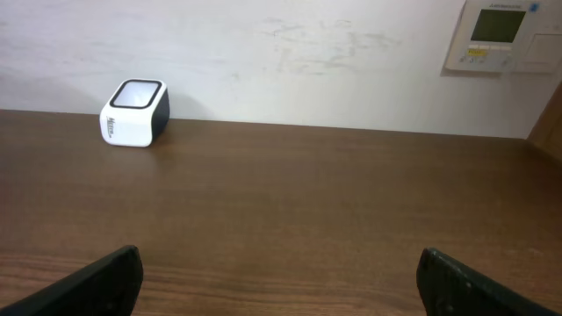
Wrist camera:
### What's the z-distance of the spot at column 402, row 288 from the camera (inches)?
11.3 in

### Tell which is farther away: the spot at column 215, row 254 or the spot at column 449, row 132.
the spot at column 449, row 132

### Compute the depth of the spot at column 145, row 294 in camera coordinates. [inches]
10.4 in

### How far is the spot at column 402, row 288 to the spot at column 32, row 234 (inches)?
16.0 in

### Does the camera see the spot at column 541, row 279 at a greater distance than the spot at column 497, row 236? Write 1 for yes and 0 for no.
0

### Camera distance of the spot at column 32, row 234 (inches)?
12.5 in

